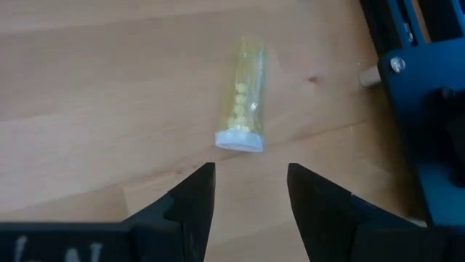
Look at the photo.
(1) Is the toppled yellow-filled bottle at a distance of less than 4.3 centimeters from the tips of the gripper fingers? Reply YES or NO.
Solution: NO.
